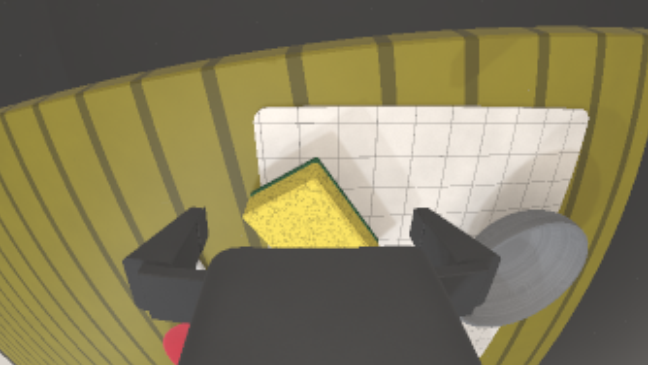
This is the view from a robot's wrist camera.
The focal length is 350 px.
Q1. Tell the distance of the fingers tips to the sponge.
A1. 55 millimetres

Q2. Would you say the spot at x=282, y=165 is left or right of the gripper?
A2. Left

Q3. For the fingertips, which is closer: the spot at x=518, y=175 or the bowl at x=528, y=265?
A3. The spot at x=518, y=175

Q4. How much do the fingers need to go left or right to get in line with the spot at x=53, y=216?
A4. Left by 256 millimetres

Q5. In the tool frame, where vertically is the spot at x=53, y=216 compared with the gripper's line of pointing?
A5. Down by 82 millimetres

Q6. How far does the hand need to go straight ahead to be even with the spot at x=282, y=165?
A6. 79 millimetres

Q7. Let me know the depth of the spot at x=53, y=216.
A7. 305 millimetres

